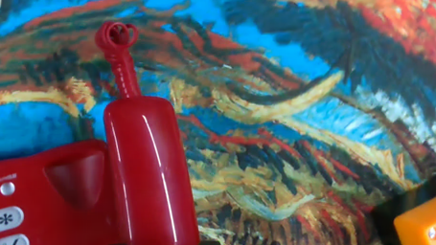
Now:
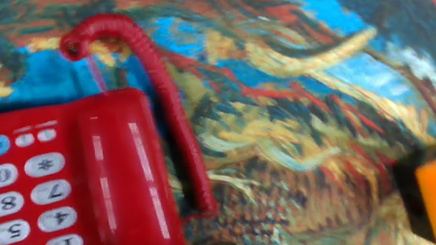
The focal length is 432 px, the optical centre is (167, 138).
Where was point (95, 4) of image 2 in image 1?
[58, 57]
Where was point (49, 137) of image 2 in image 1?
[9, 191]
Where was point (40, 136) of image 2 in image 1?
[1, 190]
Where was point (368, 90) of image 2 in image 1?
[339, 135]
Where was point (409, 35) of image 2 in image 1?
[378, 78]
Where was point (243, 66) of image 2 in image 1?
[210, 113]
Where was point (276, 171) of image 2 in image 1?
[250, 221]
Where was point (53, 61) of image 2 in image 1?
[17, 114]
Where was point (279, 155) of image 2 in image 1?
[252, 203]
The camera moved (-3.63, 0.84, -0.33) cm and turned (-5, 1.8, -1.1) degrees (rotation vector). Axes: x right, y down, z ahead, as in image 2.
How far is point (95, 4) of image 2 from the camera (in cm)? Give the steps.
In image 1: (58, 57)
Lens distortion: small
Without the rotation = (58, 57) rotated by (5, -1.8, 1.1) degrees = (43, 14)
Disparity in x = 43 - 95 = -52 px
Pixels from centre = 43 - 167 = -124 px
Depth = (focal length * move right - pixels from centre * move ahead) / disparity = (432 * (-3.63) - (-124) * (-0.33)) / (-52) = (-1568.16 - 40.92) / (-52) = -1609.08 / (-52) = 30.9 cm
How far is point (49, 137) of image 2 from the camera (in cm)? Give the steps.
In image 1: (9, 191)
Lens distortion: small
Without the rotation = (9, 191) rotated by (5, -1.8, 1.1) degrees = (-6, 150)
Disparity in x = -6 - 49 = -55 px
Pixels from centre = -6 - 167 = -173 px
Depth = (focal length * move right - pixels from centre * move ahead) / disparity = (432 * (-3.63) - (-173) * (-0.33)) / (-55) = (-1568.16 - 57.09) / (-55) = -1625.25 / (-55) = 29.6 cm
